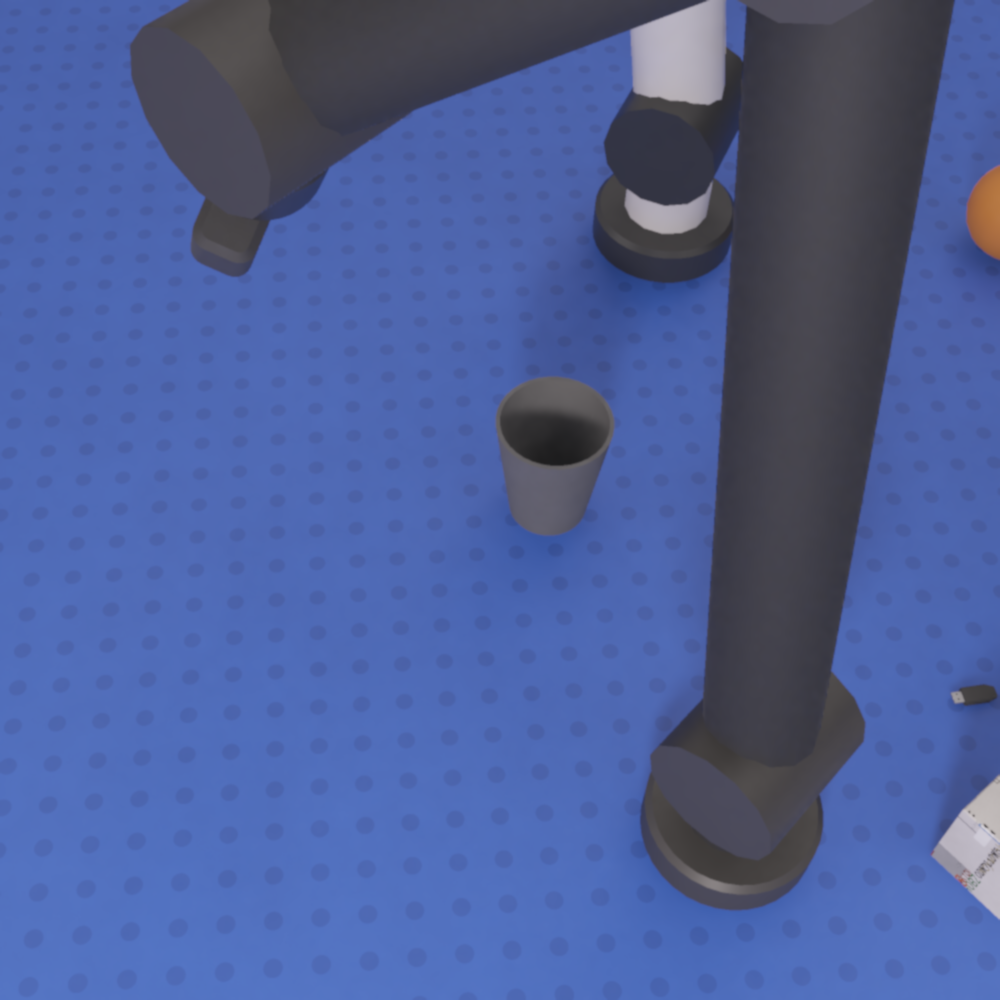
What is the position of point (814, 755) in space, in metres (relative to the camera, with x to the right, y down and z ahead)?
(0.167, 0.136, 0.748)

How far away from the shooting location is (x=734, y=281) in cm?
51.9

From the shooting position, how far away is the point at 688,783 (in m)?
0.76

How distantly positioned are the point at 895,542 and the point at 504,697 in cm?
30.6

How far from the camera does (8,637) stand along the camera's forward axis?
3.074ft

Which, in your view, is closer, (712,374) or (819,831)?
(819,831)

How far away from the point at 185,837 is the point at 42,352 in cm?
42.2

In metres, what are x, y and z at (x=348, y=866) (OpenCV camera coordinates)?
(-0.092, 0.222, 0.851)

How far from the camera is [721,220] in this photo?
44.74 inches

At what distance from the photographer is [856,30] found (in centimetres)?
41.4

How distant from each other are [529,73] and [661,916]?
2.590ft

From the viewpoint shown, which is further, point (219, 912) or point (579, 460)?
point (579, 460)

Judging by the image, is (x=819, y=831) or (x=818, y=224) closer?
(x=818, y=224)

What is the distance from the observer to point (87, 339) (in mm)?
1092

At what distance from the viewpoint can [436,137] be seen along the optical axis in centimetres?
123.9

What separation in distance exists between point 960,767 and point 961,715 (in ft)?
0.12

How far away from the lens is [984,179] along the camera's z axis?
3.731ft
